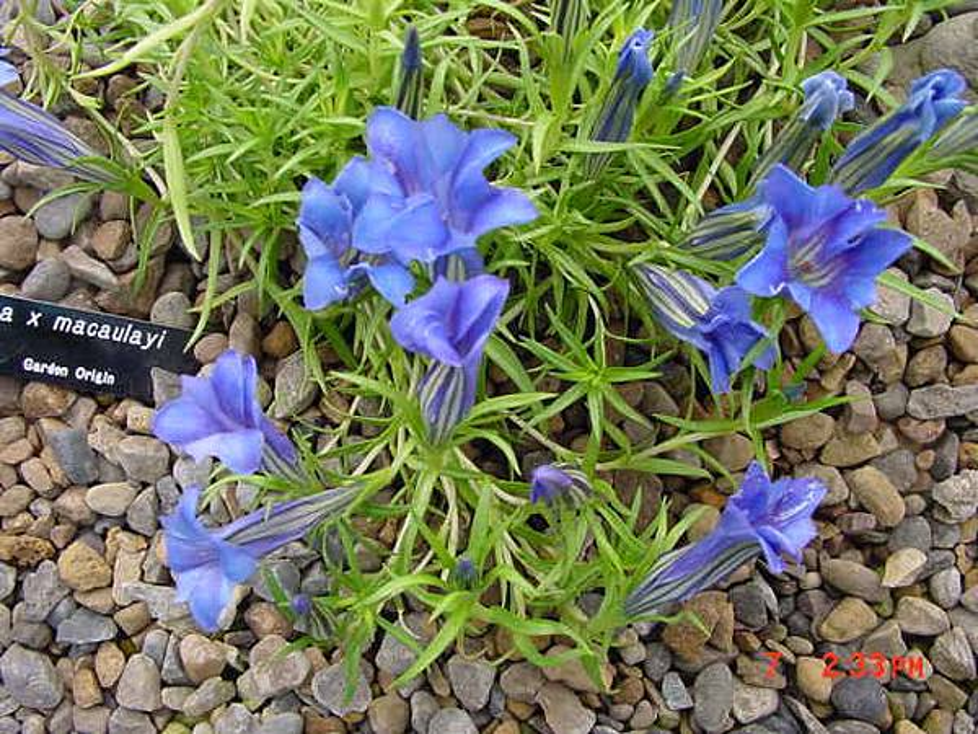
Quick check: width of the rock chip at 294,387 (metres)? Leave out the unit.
0.011
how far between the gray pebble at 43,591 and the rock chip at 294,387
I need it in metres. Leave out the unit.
0.081
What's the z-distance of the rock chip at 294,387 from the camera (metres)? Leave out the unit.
0.436
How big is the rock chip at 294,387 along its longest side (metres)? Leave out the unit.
0.017
